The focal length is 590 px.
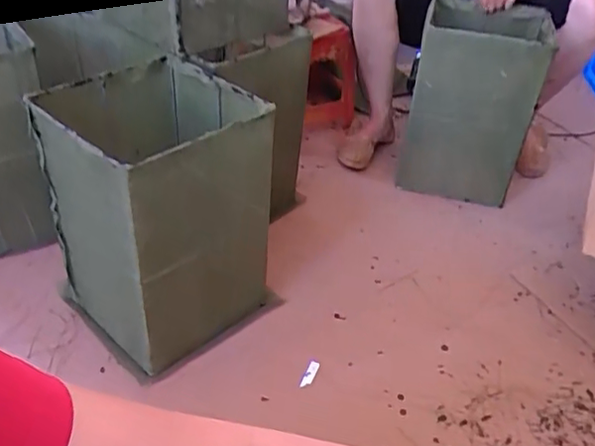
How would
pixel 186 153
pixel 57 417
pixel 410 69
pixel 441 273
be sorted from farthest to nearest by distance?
pixel 410 69
pixel 441 273
pixel 186 153
pixel 57 417

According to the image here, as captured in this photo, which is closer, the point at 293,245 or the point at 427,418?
the point at 427,418

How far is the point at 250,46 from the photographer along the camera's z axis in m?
1.422

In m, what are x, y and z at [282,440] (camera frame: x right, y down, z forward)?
(-0.009, 0.133, 0.358)

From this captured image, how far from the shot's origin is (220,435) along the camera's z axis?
34.5cm

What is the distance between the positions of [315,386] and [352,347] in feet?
0.340

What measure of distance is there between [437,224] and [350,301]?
342 millimetres

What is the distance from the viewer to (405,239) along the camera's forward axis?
1331 millimetres

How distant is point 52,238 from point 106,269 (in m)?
0.290

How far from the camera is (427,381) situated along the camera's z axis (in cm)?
103.5

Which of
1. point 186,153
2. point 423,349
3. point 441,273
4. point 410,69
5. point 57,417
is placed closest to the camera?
point 57,417

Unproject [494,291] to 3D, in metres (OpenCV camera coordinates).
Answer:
(0.422, 0.148, 1.261)

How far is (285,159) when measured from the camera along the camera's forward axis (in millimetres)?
1269

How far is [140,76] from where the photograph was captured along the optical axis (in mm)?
976

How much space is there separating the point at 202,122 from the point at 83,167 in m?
0.354

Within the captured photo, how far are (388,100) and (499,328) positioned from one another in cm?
85.8

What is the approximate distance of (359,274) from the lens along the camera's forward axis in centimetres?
127.3

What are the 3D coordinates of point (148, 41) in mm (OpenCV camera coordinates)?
(-275, -335, 1083)

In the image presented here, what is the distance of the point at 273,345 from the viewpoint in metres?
1.120

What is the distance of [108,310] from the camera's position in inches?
41.08

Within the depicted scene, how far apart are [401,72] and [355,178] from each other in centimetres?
75.9

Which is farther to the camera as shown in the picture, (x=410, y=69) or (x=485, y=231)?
(x=410, y=69)
